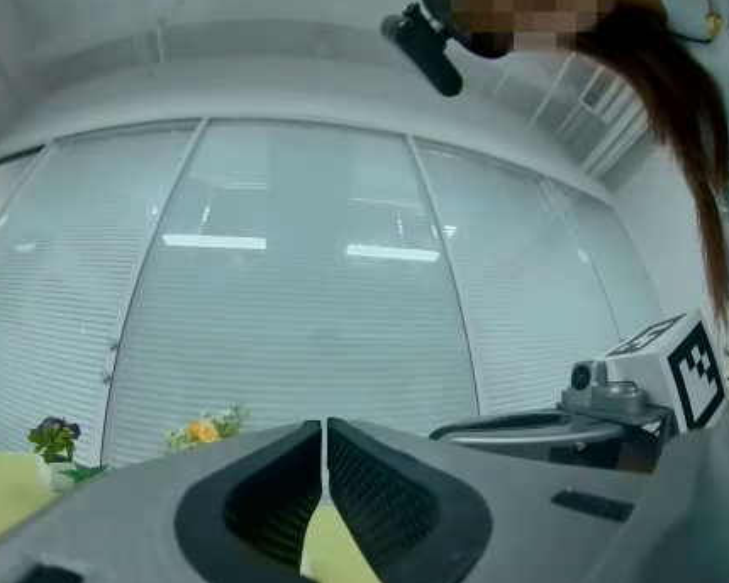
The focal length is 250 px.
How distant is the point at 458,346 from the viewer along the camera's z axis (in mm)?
808

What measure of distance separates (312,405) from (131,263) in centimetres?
73.7

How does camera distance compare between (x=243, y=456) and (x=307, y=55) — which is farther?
(x=307, y=55)

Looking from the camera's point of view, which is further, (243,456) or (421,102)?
(421,102)

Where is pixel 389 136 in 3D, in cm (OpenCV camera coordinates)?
(15.7, -83.9, 128.5)

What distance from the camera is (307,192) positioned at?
93.8cm

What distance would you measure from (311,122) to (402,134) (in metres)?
0.503

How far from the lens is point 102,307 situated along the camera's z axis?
530mm

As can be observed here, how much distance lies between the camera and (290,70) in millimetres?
1466

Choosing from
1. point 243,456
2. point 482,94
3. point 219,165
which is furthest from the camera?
point 482,94

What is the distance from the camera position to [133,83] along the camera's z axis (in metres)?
1.078

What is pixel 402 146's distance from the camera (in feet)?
4.137

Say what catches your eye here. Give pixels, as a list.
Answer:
- small potted plant (53, 443)

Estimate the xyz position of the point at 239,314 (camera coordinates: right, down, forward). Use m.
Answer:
(-0.351, 0.066, 0.665)

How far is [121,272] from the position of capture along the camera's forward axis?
0.594m

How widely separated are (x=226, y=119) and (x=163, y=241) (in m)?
0.820

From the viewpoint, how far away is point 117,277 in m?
0.584

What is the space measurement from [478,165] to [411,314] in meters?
1.113
